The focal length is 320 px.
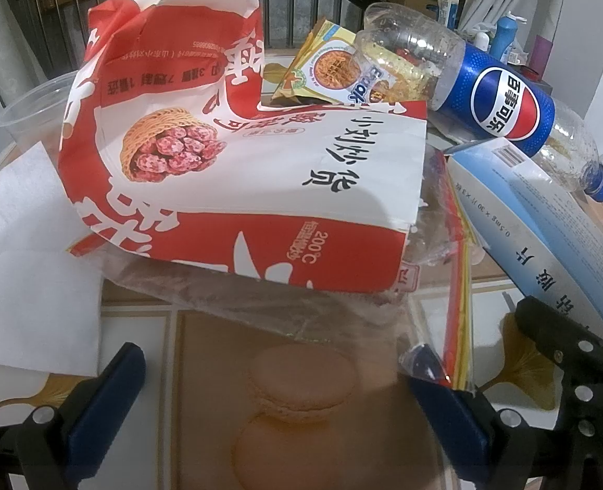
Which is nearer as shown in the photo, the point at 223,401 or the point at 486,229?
the point at 223,401

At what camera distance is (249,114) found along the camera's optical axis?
21.0 centimetres

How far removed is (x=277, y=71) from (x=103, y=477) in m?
0.35

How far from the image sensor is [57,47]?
1.33 m

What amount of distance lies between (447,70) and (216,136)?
0.15 metres

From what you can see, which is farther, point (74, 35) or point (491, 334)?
point (74, 35)

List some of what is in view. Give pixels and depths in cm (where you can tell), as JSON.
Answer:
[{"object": "white napkin", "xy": [12, 276]}, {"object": "yellow snack wrapper", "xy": [335, 68], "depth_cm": 21.9}, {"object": "clear plastic cup", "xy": [33, 110]}, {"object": "clear plastic bag", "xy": [439, 328]}, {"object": "red-and-white paper food bag", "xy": [251, 162]}]

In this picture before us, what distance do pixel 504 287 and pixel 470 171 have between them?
2.40 inches

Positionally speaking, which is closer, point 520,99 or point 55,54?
point 520,99

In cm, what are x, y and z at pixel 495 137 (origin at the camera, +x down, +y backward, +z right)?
(-7.5, -18.2, 13.5)

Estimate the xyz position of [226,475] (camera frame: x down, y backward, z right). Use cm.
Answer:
(7.4, -8.2, -2.3)

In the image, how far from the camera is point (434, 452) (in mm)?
87

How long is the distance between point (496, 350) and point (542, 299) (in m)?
0.04

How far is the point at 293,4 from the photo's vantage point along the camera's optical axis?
1.59 meters

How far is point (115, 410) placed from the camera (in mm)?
73

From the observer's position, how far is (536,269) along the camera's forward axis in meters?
0.12

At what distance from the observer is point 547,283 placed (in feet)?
0.39

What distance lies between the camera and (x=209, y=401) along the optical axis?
0.325 feet
